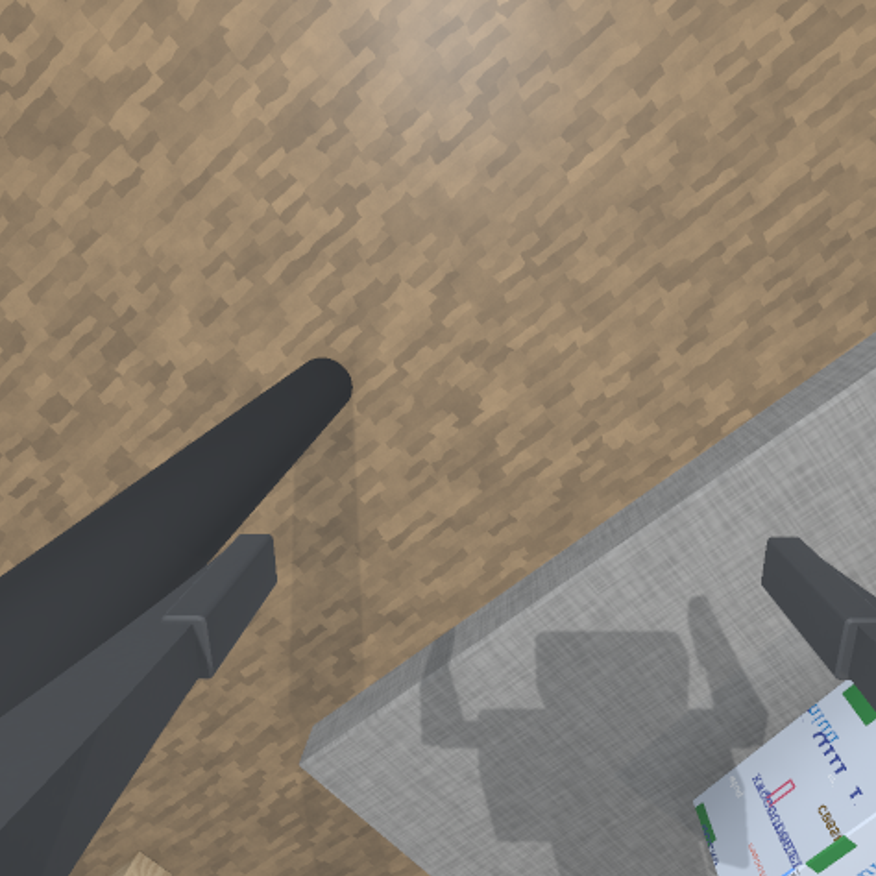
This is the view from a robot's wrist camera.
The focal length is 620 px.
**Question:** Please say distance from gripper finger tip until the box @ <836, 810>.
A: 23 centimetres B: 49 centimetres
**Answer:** A

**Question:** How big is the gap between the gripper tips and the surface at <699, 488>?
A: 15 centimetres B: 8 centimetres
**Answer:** A

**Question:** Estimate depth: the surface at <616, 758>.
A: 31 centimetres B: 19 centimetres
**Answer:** A

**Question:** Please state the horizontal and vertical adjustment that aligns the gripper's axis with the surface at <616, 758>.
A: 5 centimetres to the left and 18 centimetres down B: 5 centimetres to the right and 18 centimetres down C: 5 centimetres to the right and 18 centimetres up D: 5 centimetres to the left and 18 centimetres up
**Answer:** B

